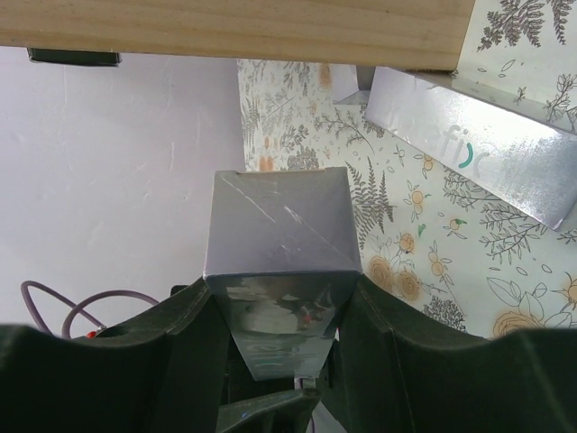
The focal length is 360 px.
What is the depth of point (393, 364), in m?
0.065
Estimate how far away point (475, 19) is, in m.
0.228
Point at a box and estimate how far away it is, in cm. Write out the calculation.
Pixel: (283, 263)
Opposite edges: (204, 276), (360, 271)
Span in the image = √((360 - 204)² + (276 - 271)²) = 156 px
True span ≈ 4.4 cm
Distance = focal length · true span / span in the image = 360 · 4.4 / 156 = 10.2 cm
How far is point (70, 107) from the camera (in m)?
0.680
